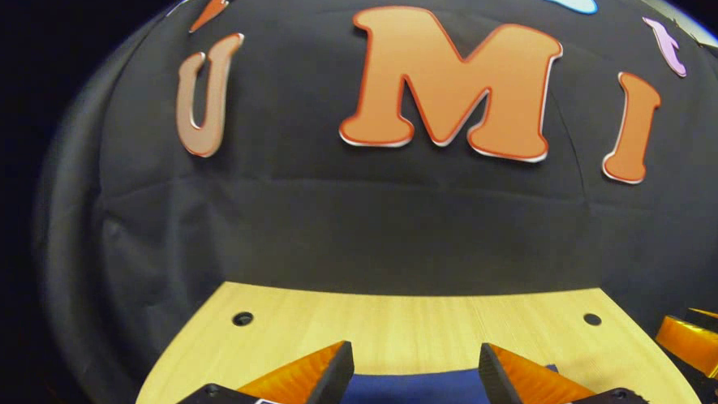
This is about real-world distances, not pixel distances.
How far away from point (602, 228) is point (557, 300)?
0.251 m

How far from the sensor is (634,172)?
0.326 m

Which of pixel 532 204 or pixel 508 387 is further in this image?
pixel 532 204

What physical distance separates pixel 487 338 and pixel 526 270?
211 mm

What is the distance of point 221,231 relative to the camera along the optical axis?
1.788ft

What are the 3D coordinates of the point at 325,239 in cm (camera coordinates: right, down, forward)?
(-6.7, 8.2, 50.7)

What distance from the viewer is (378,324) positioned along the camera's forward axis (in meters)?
0.472

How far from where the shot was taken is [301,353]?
1.234 feet

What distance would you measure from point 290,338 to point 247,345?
0.088 metres

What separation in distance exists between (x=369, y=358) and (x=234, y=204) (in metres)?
0.432

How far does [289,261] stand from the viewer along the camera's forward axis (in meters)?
0.537

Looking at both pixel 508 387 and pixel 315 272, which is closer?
pixel 508 387

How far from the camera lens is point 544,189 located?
1.317 ft

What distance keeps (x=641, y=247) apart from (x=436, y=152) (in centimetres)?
66.8

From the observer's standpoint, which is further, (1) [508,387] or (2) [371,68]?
(2) [371,68]

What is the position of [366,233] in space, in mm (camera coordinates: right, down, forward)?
(13, 68, 497)

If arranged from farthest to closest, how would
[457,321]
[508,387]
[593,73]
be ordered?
[457,321]
[593,73]
[508,387]

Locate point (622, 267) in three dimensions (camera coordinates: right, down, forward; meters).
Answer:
(0.736, 0.179, 0.425)

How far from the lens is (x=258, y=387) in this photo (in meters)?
0.081

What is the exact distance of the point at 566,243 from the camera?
0.439 metres

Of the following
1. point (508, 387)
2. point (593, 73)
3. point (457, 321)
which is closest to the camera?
point (508, 387)

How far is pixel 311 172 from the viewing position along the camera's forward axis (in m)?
0.456

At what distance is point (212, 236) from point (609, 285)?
3.655ft
